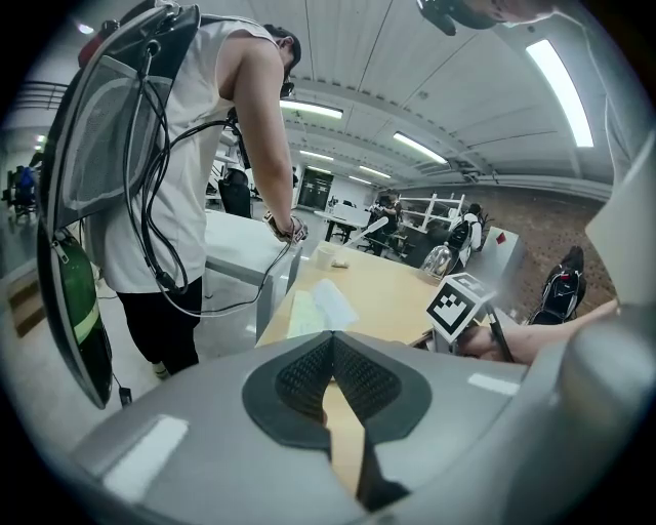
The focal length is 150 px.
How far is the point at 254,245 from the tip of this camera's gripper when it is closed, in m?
0.576

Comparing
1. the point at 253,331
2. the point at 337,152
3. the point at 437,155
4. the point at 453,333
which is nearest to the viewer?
the point at 453,333

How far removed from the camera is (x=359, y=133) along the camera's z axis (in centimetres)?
319.5

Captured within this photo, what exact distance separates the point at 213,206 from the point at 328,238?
314.0 centimetres

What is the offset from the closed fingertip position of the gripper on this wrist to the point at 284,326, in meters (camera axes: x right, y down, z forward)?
(-0.099, 0.088, 0.178)

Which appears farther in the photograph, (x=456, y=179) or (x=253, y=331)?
(x=456, y=179)

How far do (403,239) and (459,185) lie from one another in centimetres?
209.1

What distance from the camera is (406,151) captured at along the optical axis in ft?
10.759

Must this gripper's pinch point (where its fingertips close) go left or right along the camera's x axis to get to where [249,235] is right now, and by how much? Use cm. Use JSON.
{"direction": "left", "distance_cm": 38.6}

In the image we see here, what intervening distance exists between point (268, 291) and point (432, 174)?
15.203ft

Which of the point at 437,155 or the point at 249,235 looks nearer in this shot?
the point at 249,235

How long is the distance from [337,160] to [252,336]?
5.303 m

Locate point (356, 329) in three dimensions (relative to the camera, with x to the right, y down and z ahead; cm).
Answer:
(6.0, 16.6, 32.8)

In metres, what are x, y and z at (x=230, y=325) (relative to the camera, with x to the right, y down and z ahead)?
(-0.804, 0.560, 1.063)

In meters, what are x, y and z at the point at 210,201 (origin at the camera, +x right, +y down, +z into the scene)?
(-3.076, -1.421, 3.297)

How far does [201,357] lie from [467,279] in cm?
137.7

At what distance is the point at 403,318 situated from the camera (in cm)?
40.9

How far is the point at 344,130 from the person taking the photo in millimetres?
3225

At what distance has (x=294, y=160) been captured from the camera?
15.573 ft

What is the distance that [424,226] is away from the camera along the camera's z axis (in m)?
3.492

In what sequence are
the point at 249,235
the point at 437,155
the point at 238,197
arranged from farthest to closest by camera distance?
the point at 437,155 > the point at 238,197 > the point at 249,235

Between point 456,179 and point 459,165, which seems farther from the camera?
point 456,179

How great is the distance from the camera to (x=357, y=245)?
4.235m

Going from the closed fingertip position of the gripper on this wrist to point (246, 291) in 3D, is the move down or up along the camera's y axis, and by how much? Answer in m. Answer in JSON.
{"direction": "down", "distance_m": 0.315}

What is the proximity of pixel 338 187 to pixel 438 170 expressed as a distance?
122.69 inches

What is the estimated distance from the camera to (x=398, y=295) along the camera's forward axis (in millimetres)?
535

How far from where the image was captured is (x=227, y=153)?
2.973 metres
